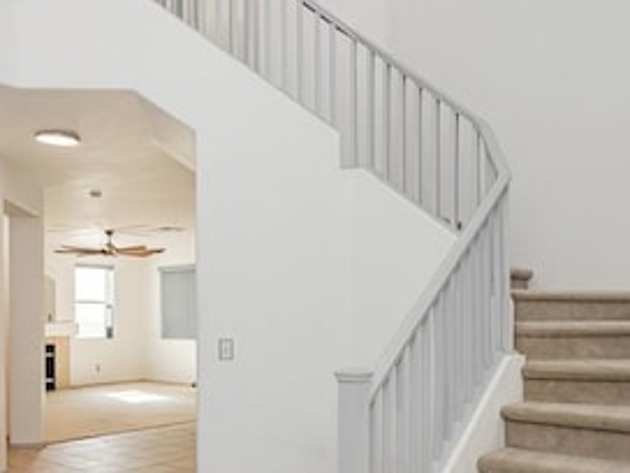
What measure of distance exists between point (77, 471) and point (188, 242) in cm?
724

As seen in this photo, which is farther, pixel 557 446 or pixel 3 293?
pixel 3 293

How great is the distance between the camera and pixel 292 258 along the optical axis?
161 inches

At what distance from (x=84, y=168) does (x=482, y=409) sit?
424cm

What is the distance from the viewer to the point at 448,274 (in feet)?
9.10

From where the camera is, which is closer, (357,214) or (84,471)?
(357,214)

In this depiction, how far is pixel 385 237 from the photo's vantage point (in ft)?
13.6

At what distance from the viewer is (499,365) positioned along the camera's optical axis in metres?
3.09

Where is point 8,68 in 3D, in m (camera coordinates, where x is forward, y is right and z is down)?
(3.80, -1.78, -0.96)

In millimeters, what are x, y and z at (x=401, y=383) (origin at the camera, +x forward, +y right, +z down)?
(2563, 323, 569)

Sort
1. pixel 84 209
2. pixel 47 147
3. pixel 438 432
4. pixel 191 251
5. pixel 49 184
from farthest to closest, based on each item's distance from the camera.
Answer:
pixel 191 251 → pixel 84 209 → pixel 49 184 → pixel 47 147 → pixel 438 432

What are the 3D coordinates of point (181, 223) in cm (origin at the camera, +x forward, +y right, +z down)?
(932, -190, -16)

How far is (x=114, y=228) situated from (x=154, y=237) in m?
1.66

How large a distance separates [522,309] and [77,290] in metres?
10.4

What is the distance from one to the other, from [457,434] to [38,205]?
5038mm

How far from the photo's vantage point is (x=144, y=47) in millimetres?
4055

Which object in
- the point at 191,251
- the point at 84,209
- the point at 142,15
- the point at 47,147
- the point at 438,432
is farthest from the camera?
the point at 191,251

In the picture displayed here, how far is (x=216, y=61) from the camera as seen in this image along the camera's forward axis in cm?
414

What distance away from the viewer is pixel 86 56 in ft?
12.9

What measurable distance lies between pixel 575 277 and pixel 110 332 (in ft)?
33.1

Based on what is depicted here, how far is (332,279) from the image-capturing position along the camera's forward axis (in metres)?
4.09

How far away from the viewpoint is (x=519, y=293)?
156 inches

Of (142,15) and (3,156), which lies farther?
(3,156)
